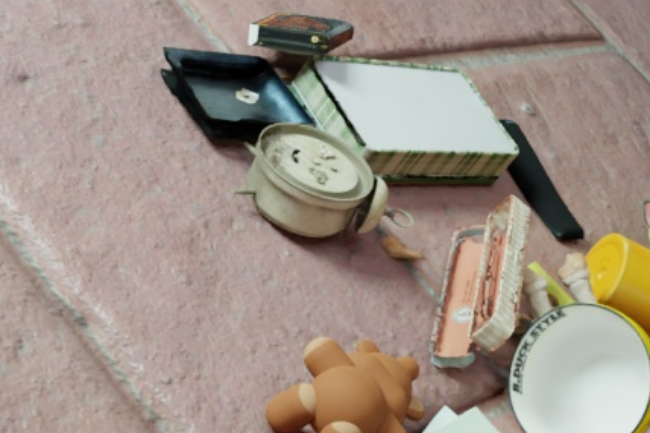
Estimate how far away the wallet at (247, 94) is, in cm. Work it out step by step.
Edges: (164, 48), (314, 123)
True size ~ 13.4 cm
Size in the image = sqrt((314 - 164)**2 + (123 - 48)**2) = 168 px
Focal length ~ 1390 px
Depth = focal length * true size / size in the image = 1390 * 13.4 / 168 = 110.9 cm
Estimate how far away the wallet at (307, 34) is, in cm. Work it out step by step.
Edges: (248, 28), (350, 40)
True size ~ 8.8 cm
Size in the image = sqrt((350 - 248)**2 + (40 - 28)**2) = 103 px
Depth = focal length * true size / size in the image = 1390 * 8.8 / 103 = 118.8 cm
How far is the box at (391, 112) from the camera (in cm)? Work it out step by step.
Edges: (309, 114), (510, 135)
True size ~ 17.8 cm
Size in the image = sqrt((510 - 309)**2 + (135 - 114)**2) = 202 px
Depth = focal length * true size / size in the image = 1390 * 17.8 / 202 = 122.5 cm
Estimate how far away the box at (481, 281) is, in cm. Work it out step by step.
Edges: (492, 209), (470, 364)
True size ~ 12.4 cm
Size in the image = sqrt((492 - 470)**2 + (364 - 209)**2) = 157 px
Depth = focal length * true size / size in the image = 1390 * 12.4 / 157 = 109.8 cm
